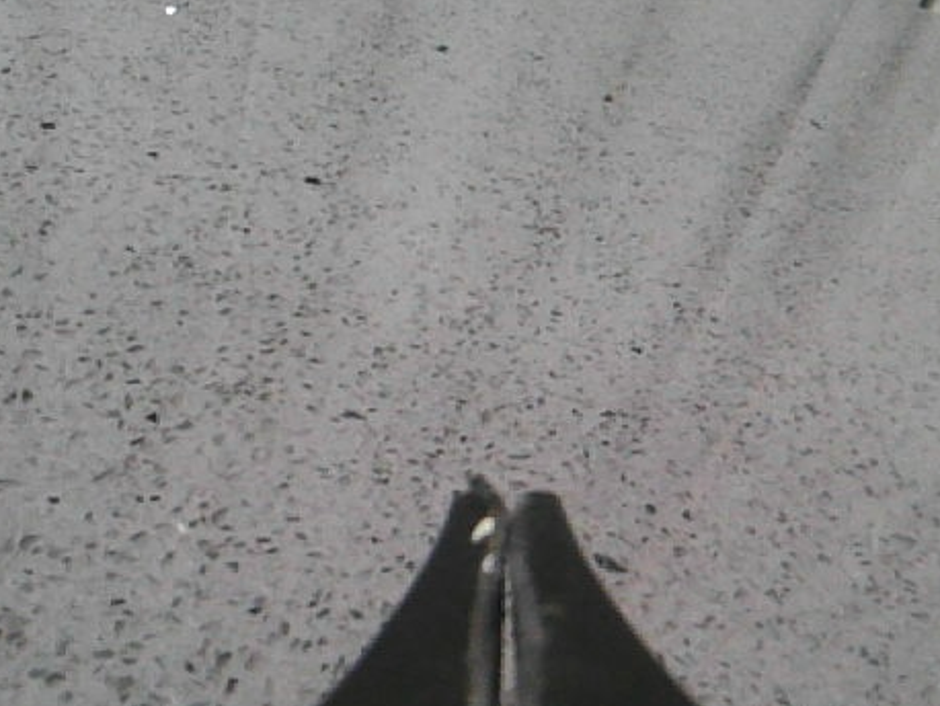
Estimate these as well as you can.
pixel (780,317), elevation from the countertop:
0 millimetres.
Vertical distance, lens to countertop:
138 millimetres.
